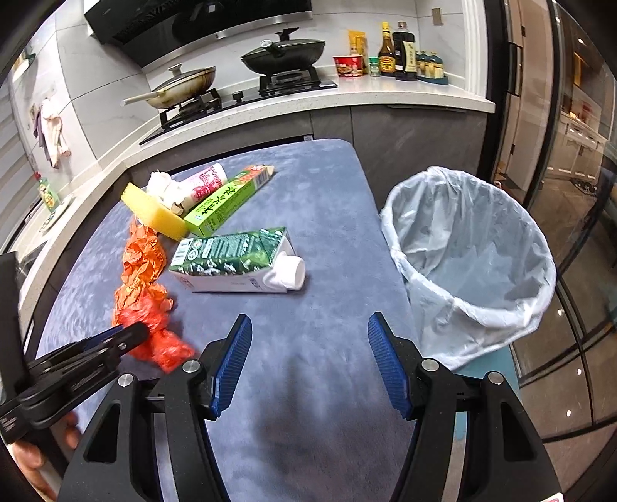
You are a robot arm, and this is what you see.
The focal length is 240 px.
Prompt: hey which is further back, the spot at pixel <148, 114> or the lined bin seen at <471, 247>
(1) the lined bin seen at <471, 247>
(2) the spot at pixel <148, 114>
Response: (2)

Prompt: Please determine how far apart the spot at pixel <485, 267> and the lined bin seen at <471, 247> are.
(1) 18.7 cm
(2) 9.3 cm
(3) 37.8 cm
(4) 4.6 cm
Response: (4)

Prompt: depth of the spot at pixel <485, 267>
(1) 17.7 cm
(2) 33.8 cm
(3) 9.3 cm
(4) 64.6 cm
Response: (2)

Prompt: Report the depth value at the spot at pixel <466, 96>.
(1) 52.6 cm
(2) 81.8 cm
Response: (1)

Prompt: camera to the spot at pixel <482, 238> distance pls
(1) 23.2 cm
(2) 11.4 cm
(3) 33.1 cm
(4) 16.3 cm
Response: (3)

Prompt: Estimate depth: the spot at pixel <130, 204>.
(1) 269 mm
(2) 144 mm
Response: (1)

